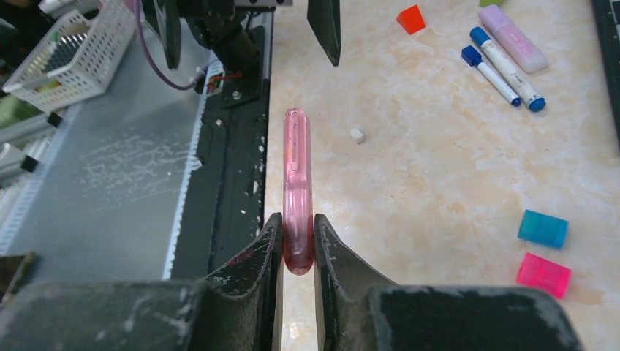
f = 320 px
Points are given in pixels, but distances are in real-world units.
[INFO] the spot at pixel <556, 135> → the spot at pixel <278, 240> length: 32.5 cm
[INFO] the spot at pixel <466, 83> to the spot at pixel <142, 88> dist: 59.4 cm
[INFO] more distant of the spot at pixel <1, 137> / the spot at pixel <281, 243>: The spot at pixel <1, 137>
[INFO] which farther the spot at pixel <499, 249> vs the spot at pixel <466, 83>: The spot at pixel <466, 83>
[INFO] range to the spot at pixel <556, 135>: 30.6 cm
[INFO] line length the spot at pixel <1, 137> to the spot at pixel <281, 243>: 92.2 cm
